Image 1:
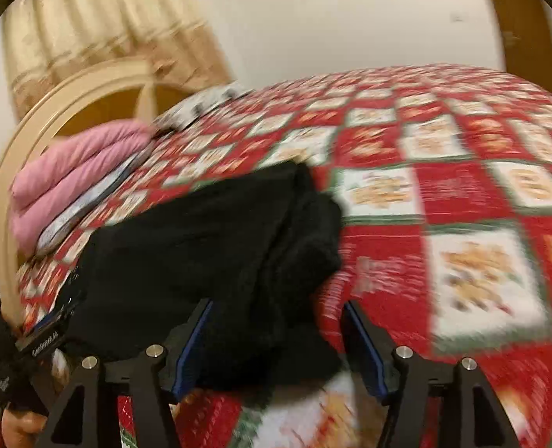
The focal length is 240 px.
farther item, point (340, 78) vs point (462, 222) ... Point (340, 78).
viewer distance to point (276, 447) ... 72 mm.
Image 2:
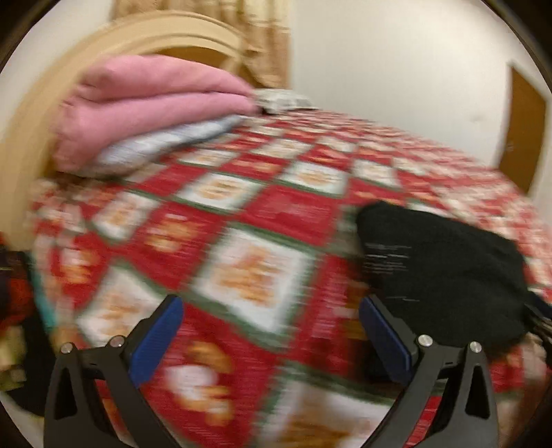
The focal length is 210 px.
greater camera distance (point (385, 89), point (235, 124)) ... Point (385, 89).
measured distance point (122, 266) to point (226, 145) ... 340 mm.
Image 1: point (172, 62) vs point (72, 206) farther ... Point (172, 62).
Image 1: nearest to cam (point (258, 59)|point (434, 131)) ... Point (434, 131).
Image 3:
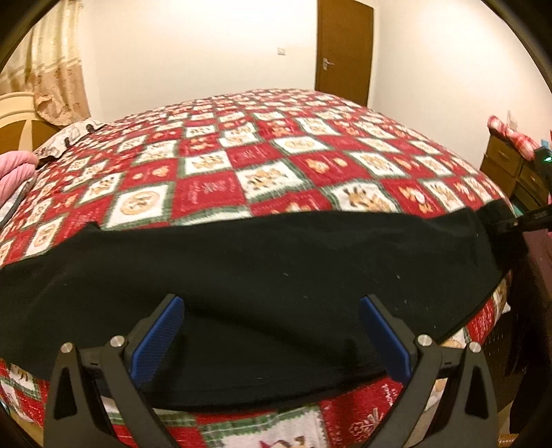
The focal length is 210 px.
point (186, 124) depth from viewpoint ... 535 mm.
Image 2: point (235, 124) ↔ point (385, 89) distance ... 1929 mm.
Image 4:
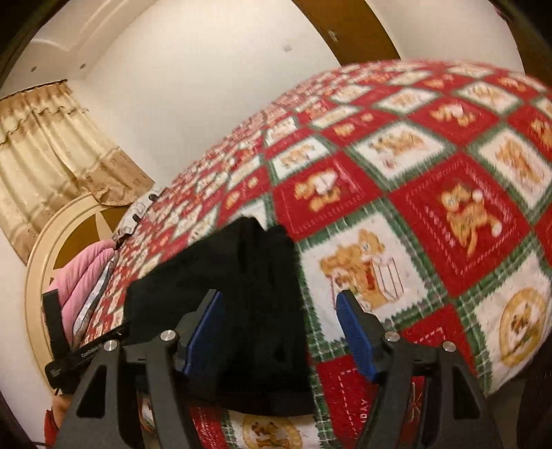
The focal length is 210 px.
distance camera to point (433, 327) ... 86 mm.
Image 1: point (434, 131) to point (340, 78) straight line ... 693 mm.
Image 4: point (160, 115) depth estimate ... 1843 mm.
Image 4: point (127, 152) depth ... 1713 mm.
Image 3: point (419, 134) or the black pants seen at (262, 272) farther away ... Point (419, 134).
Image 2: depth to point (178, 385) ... 101 mm.
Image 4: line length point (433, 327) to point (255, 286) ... 114 mm.
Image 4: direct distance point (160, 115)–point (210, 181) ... 2091 mm.
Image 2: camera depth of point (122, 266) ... 168 mm.
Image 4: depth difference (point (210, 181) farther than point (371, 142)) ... 365 mm.
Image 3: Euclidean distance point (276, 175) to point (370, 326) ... 224 mm.
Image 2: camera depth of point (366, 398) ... 95 mm.
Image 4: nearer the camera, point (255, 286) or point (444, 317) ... Point (444, 317).
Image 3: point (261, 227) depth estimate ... 181 mm.
